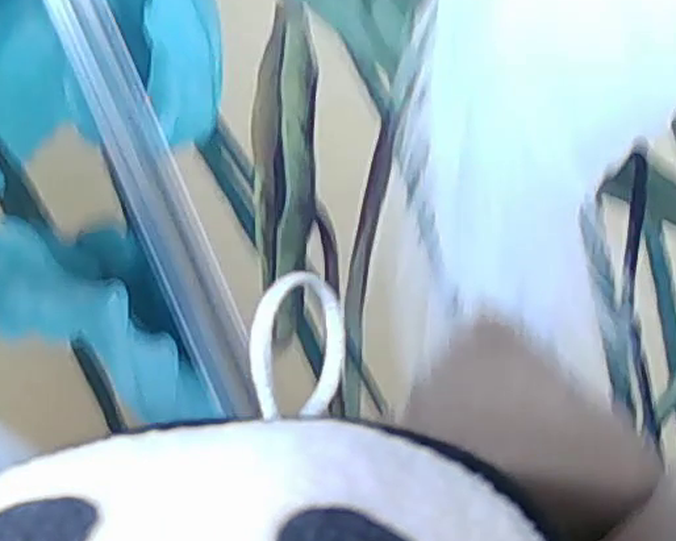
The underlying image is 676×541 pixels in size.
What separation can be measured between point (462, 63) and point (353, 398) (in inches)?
11.71

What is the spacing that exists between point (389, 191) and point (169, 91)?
0.678 feet

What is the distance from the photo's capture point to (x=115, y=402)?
692 mm

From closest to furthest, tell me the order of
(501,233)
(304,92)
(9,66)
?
(501,233) < (304,92) < (9,66)

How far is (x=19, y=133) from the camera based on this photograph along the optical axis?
0.652m

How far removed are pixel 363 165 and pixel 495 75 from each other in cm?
12.7

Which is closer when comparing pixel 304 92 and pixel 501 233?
pixel 501 233

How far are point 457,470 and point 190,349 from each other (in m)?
0.678

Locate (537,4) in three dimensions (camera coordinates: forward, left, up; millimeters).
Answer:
(477, -117, 152)

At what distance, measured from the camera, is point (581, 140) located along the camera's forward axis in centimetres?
49.8

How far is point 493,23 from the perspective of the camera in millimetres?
499

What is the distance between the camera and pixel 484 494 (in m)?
0.090

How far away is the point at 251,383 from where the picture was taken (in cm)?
76.2

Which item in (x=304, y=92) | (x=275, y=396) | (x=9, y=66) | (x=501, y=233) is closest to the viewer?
(x=501, y=233)

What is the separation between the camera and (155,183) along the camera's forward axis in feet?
2.344

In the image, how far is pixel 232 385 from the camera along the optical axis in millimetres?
762

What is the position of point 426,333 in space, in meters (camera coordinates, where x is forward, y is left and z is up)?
(0.631, -0.063, -0.044)

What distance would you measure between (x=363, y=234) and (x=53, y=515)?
21.74 inches

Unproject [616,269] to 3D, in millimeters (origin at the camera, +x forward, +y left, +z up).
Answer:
(518, -170, 4)

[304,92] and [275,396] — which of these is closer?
[304,92]

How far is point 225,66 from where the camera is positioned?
2.088ft

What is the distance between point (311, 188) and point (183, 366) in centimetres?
20.9

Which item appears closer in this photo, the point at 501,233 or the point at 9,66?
the point at 501,233
